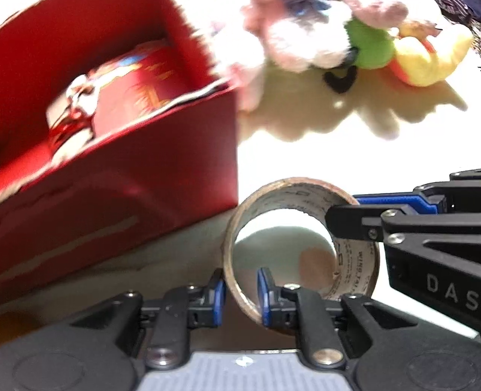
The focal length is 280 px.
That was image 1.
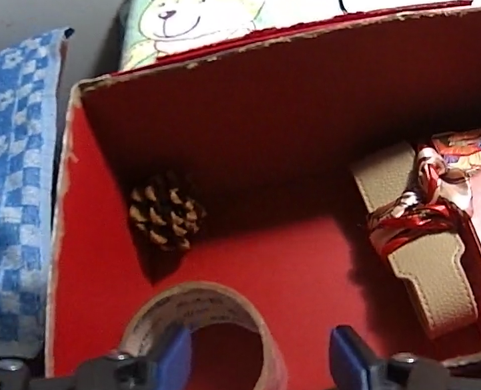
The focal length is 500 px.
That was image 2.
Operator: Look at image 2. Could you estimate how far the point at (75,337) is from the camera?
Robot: 20.6 centimeters
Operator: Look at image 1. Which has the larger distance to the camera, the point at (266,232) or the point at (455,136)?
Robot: the point at (455,136)
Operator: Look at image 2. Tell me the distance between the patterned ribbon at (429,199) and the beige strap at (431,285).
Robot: 5.4 centimeters
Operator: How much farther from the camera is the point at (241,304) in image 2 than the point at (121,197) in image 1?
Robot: 12.6 centimeters
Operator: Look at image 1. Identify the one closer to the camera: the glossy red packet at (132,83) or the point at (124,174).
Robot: the point at (124,174)
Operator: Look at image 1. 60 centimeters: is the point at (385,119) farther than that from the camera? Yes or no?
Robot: no
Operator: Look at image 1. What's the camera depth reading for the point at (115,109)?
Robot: 19.5 centimeters
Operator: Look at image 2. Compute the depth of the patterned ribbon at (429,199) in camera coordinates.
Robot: 28.1 centimeters
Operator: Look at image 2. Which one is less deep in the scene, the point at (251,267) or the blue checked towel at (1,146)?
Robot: the point at (251,267)
